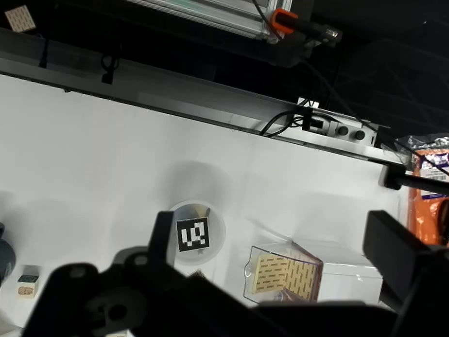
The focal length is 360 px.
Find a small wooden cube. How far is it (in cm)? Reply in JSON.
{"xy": [27, 281], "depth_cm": 62.6}
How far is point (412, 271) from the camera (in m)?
0.125
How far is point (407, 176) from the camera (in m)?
0.738
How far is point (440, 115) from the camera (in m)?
1.699
